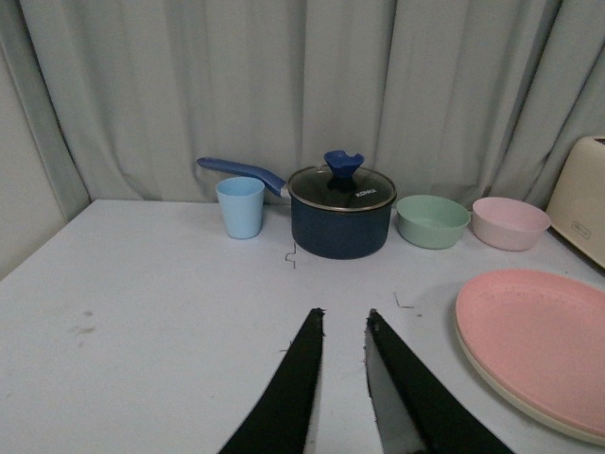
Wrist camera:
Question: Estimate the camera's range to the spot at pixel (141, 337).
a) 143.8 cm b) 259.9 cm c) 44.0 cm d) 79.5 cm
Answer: c)

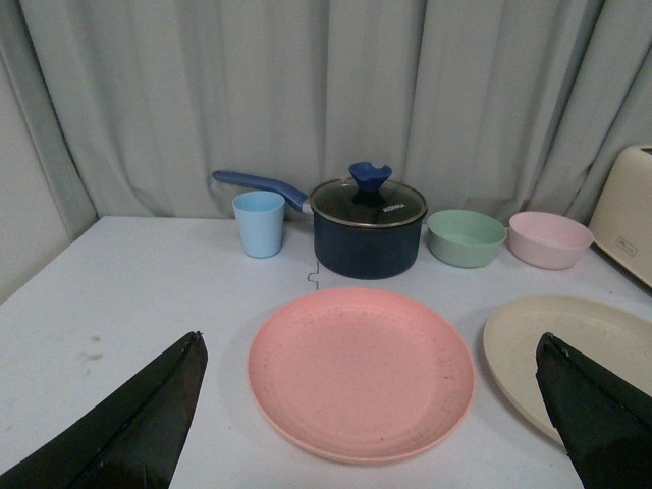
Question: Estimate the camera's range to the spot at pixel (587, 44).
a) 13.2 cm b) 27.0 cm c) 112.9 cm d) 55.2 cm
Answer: d)

